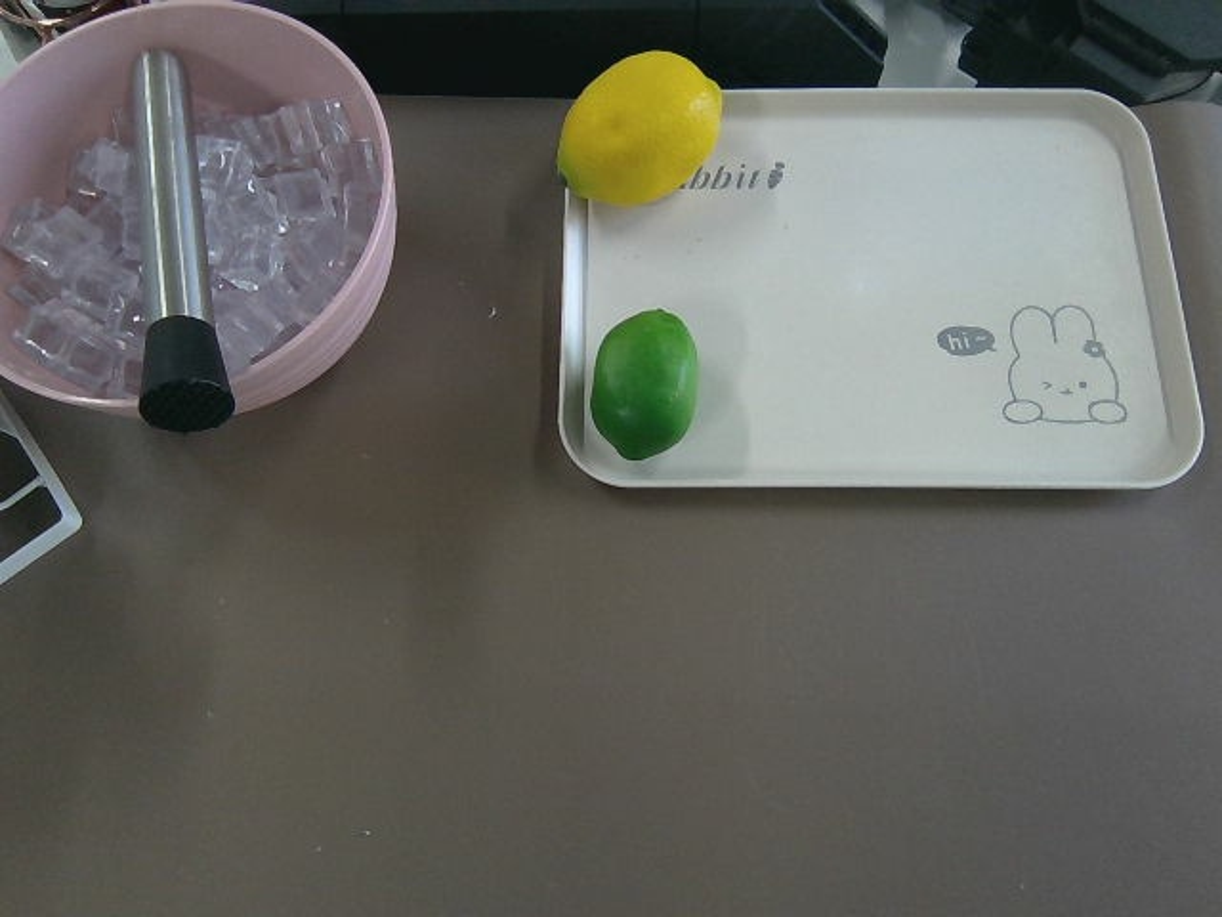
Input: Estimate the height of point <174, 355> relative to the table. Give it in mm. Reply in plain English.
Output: It's 125 mm up.
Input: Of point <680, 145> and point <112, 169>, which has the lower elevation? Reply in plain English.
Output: It's point <680, 145>.
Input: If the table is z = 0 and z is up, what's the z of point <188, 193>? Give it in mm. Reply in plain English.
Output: It's 99 mm up.
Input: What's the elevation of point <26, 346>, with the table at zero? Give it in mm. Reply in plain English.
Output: Its height is 76 mm.
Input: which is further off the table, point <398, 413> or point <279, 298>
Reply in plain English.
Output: Point <279, 298> is higher.
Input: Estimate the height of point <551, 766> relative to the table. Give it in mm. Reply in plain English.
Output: Its height is 0 mm.
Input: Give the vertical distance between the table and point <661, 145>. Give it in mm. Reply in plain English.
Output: It's 50 mm up.
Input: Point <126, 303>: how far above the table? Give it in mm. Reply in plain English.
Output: Its height is 56 mm.
